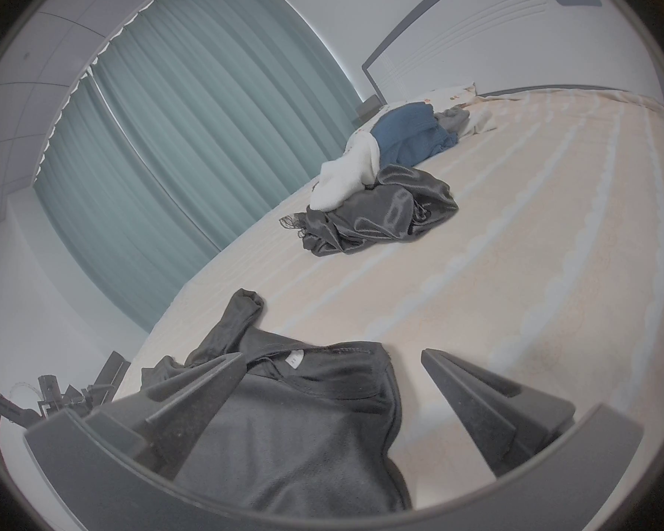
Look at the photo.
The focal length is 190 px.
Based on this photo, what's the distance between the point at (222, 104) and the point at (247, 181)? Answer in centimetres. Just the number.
65
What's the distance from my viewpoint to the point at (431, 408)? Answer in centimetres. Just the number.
9
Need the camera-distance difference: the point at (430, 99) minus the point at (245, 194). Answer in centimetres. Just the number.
-88
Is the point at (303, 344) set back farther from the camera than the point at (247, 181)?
No.
